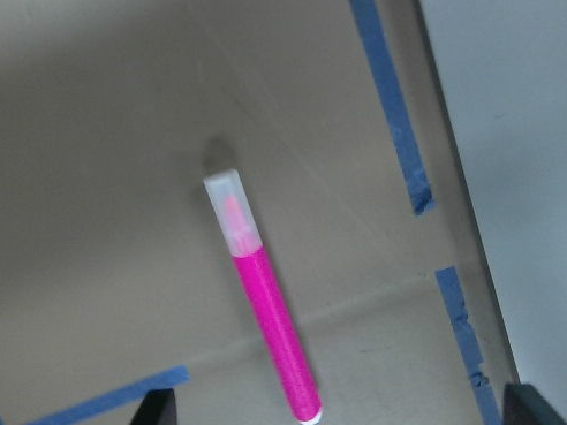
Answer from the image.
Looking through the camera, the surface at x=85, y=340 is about 26.1 centimeters away.
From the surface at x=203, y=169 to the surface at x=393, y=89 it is 9.0 centimeters.
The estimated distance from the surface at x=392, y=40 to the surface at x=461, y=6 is 3.0 centimeters.
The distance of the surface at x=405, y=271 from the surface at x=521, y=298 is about 5.7 centimeters.
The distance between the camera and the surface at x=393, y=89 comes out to 23.0 centimeters.
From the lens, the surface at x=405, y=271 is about 25.8 centimeters away.
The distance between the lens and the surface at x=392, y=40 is 22.4 centimeters.
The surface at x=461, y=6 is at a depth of 21.3 centimeters.
